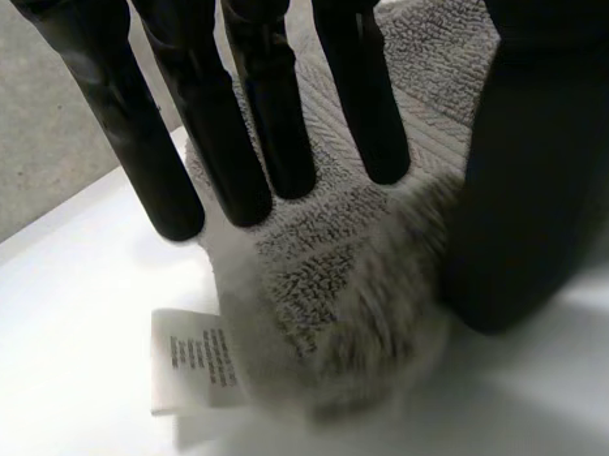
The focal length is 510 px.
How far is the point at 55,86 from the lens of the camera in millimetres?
595

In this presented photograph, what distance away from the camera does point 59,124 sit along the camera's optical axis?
0.601 m

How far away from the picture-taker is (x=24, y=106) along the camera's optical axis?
582 millimetres

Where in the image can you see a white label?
[188,356]

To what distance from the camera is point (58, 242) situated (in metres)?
0.427

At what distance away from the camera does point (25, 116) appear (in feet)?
1.917

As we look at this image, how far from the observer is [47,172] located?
0.601 m

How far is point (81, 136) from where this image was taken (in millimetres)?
614

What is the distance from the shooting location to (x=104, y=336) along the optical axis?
261mm

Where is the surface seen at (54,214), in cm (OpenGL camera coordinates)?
(-27.2, 1.4, -57.7)

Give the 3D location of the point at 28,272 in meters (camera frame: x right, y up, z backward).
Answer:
(-0.206, -0.034, -0.394)
